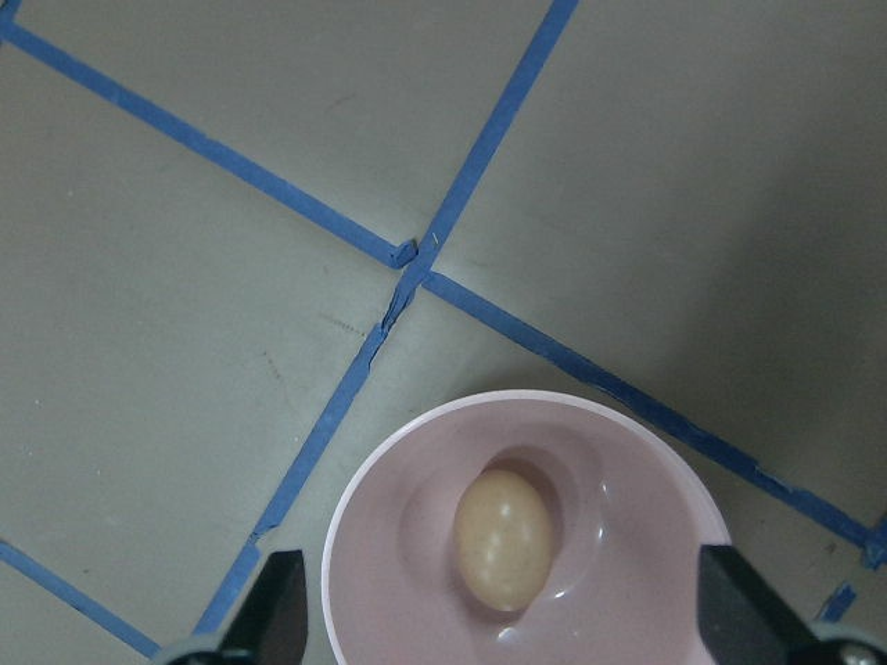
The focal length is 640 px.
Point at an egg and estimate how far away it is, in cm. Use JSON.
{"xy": [503, 532], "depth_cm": 25.6}
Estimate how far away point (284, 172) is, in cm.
28.6
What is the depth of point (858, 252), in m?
0.261
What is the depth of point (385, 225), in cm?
28.2
